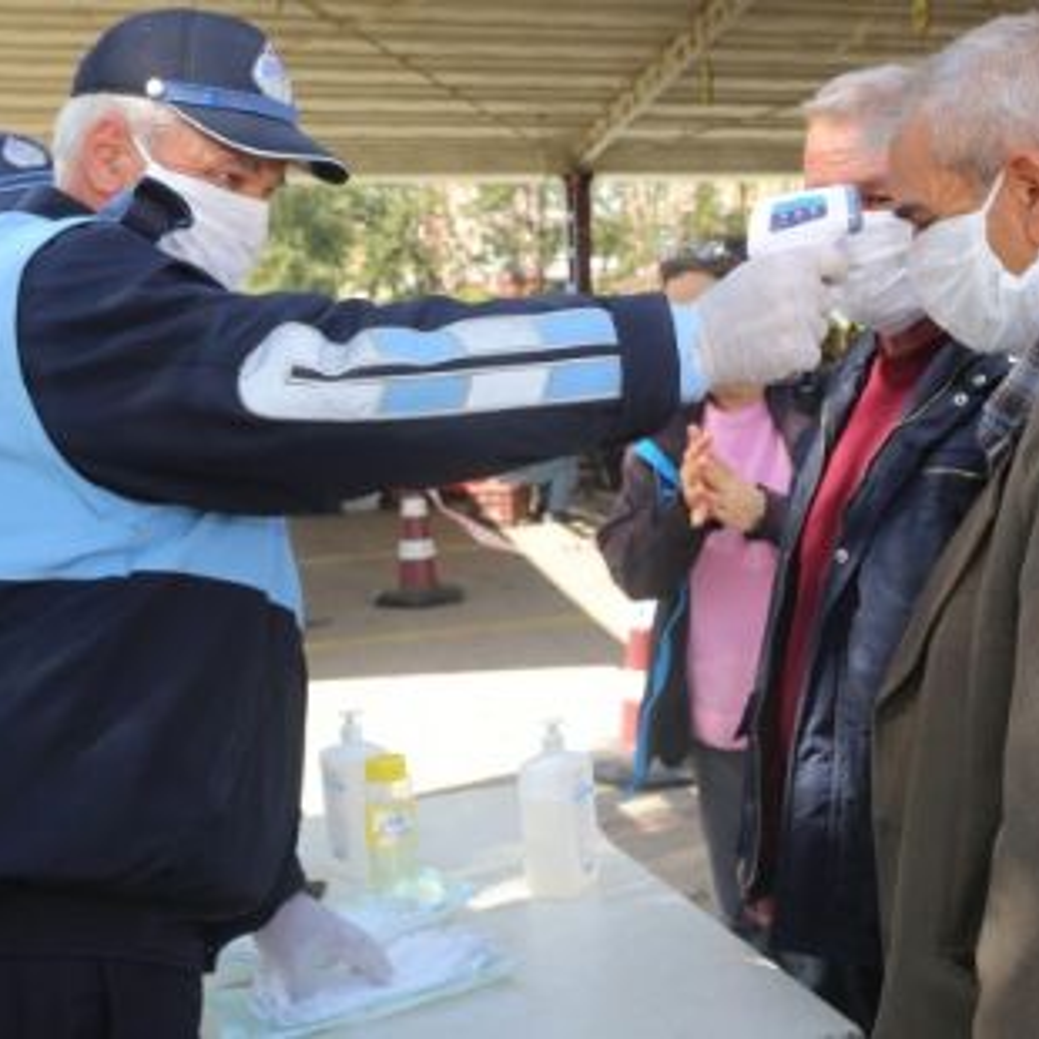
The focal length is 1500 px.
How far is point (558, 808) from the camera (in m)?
2.203
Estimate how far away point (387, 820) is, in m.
2.238
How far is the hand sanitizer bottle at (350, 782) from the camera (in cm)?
226.2
